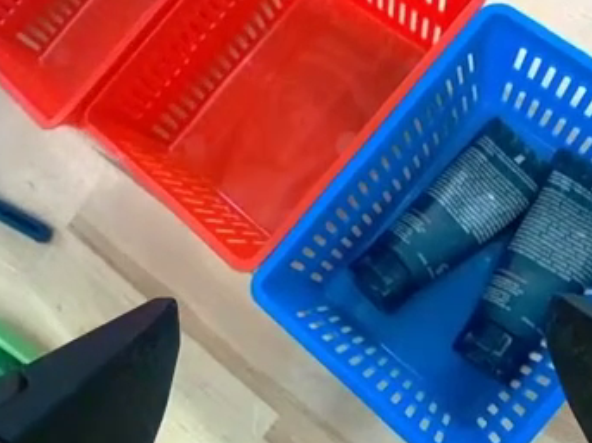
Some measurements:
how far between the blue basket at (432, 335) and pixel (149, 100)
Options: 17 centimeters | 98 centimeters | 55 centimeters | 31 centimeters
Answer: 17 centimeters
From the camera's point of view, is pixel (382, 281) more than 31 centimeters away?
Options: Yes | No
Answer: No
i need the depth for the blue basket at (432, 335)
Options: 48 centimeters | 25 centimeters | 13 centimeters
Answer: 25 centimeters
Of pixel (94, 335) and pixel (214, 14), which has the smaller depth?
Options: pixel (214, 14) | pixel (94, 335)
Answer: pixel (94, 335)
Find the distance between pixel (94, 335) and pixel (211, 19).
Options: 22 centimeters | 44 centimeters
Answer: 22 centimeters
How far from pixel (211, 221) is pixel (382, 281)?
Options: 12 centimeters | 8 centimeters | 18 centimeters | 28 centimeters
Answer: 8 centimeters
